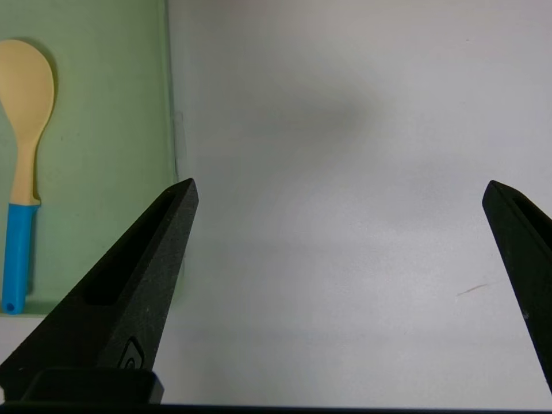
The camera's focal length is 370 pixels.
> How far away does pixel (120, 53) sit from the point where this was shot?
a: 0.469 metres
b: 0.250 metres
b: 0.250 metres
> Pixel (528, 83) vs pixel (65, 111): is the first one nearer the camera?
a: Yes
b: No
a: Yes
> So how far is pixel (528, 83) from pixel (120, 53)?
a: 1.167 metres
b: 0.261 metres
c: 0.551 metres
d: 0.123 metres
b: 0.261 metres
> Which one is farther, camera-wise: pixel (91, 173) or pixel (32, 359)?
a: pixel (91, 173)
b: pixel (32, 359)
a: pixel (91, 173)
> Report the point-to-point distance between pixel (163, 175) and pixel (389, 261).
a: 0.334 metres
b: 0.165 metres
b: 0.165 metres
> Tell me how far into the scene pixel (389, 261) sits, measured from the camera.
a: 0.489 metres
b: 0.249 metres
b: 0.249 metres
